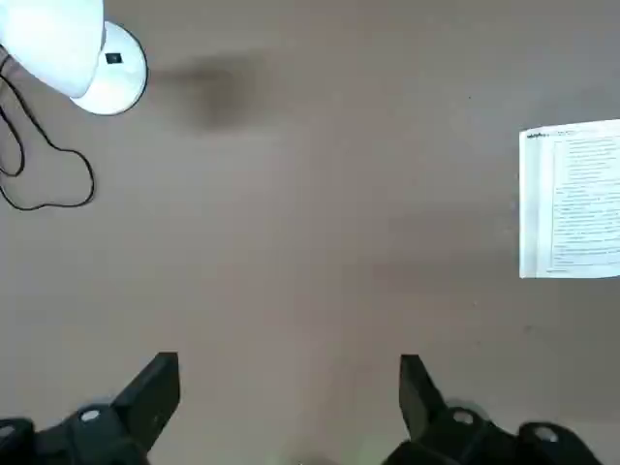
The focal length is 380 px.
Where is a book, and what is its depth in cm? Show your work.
Position in the image: (569, 162)
Edges: (569, 124), (569, 277)
Span in pixels = 277 − 124 = 153 px
True span ≈ 24.6 cm
Distance from the camera = focal length × true span ÷ span in pixels = 380 × 24.6 ÷ 153 = 61.1 cm
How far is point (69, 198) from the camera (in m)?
0.63
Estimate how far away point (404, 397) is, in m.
0.13
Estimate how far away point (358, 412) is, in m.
0.68
